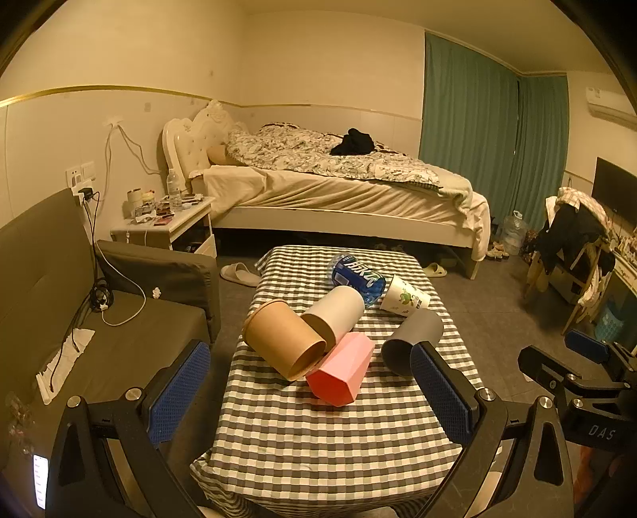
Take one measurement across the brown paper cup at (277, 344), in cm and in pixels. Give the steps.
Actual size ≈ 7.3 cm
Opposite edges: (264, 359), (302, 319)
Size in the image = √((302 - 264)² + (359 - 319)²) = 55 px
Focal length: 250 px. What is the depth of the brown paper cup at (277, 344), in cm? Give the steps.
Depth = focal length · actual size / size in the image = 250 · 7.3 / 55 = 33.2 cm
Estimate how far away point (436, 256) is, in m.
1.68
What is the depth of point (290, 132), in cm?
179.6
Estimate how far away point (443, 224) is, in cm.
132.7
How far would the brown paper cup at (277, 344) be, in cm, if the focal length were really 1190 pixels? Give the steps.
Depth = focal length · actual size / size in the image = 1190 · 7.3 / 55 = 157.9 cm
